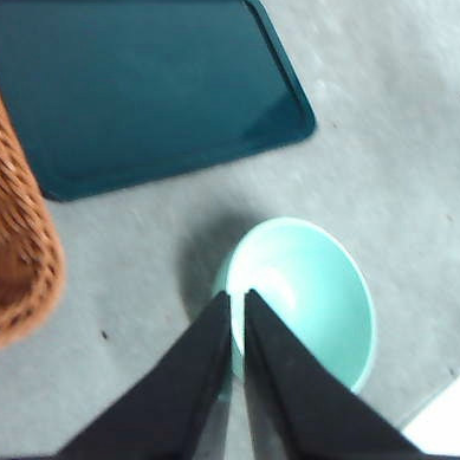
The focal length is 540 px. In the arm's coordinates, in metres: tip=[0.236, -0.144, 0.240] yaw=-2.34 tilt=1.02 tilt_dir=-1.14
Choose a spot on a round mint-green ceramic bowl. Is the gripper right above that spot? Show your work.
Round mint-green ceramic bowl: at (306, 300)
Where the gripper would land: (33, 426)
Gap right in the image ≈ 0.176 m
Gap up in the image ≈ 0.094 m
Image right, in the arm's axes = (cos(yaw), sin(yaw)) = (cos(-2.34), sin(-2.34)) = (-0.696, -0.718)
Image up, in the arm's axes = (-sin(yaw), cos(yaw)) = (0.718, -0.696)
Move = gap right × image right + gap up × image up = 0.176 × (-0.696, -0.718) + 0.094 × (0.718, -0.696) = (-0.055, -0.192) m
New position = tip + move = (0.236, -0.144) + (-0.055, -0.192) = (0.181, -0.336) m
Distance to move = √((-0.055)² + (-0.192)²) = 0.200 m
Lined up (within 0.02 m)? 0.200 ≥ 0.02, so no
